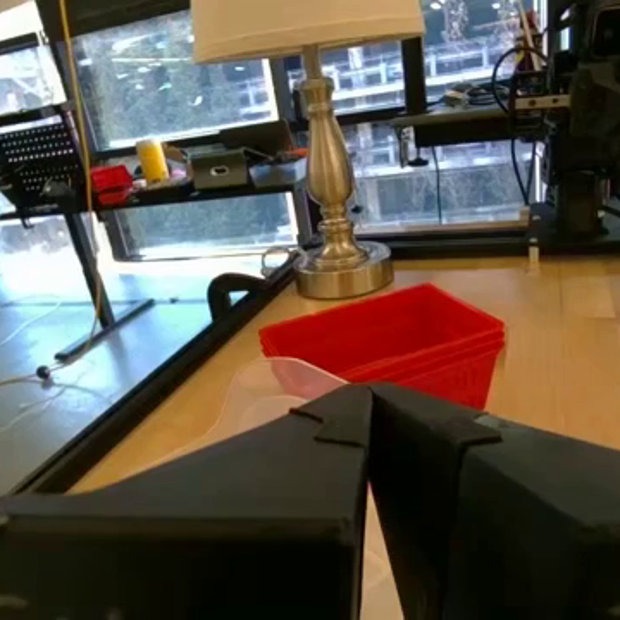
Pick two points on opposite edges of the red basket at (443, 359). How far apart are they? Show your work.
Physical size ≈ 15.0 cm
Edges: (309, 316), (496, 355)
Apparent size = √((496 - 309)² + (355 - 316)²) = 191 px
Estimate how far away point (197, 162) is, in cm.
231.7
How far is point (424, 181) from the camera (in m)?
2.20
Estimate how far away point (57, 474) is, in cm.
40.4
